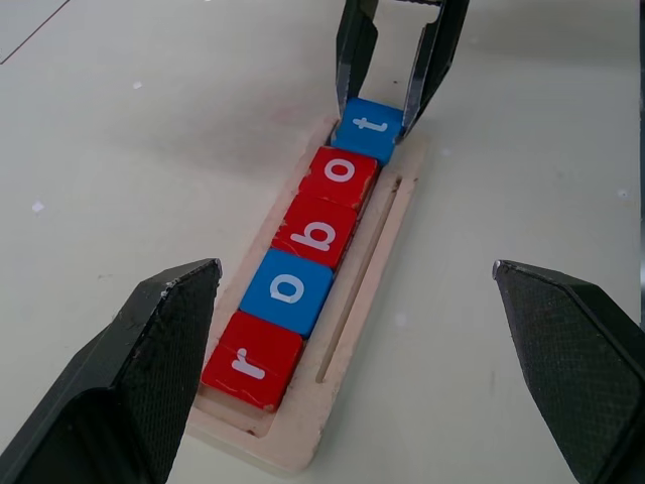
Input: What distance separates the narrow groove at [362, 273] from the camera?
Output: 17.7 centimetres
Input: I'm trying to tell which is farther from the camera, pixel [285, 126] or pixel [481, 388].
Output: pixel [285, 126]
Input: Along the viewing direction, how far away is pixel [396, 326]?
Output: 16.8 centimetres
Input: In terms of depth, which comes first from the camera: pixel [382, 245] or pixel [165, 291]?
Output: pixel [165, 291]
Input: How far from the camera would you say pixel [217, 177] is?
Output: 21.2 centimetres
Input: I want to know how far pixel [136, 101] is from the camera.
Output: 24.1 centimetres
